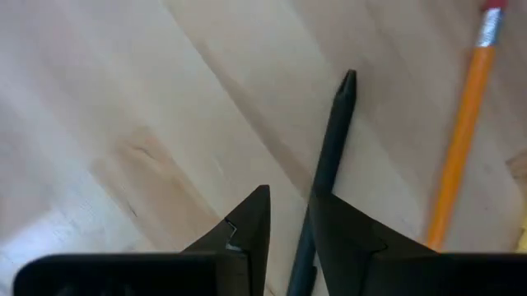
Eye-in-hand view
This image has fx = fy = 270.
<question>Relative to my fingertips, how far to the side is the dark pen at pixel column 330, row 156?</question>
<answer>Looks like 0.02 meters right.</answer>
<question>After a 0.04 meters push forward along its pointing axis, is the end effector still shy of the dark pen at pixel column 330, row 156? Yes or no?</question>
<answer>No.</answer>
